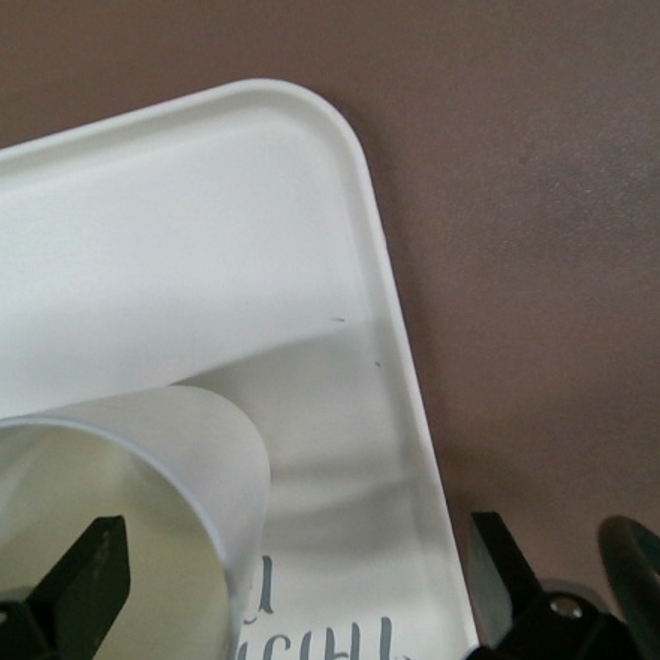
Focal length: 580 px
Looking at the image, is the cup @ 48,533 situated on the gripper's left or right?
left
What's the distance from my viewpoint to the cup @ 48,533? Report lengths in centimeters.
16.4
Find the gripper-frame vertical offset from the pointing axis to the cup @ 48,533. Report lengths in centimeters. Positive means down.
0.3
